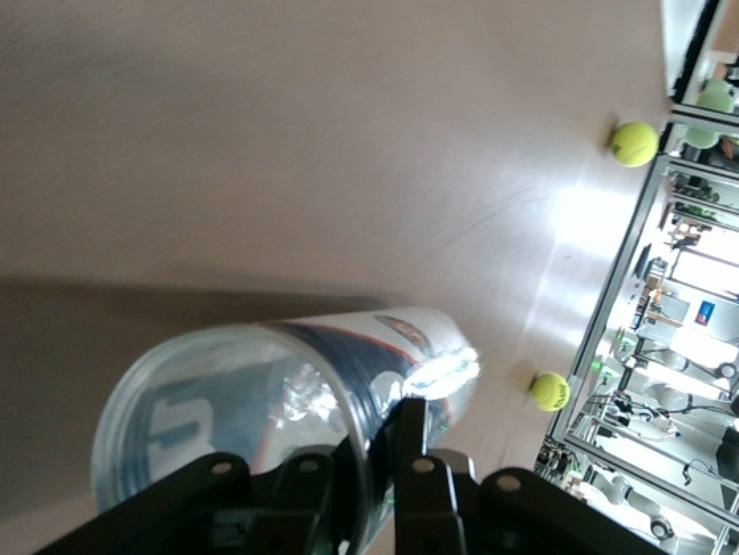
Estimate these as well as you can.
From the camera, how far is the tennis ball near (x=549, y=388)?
91.5 centimeters

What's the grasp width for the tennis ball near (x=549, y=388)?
6.8 centimeters

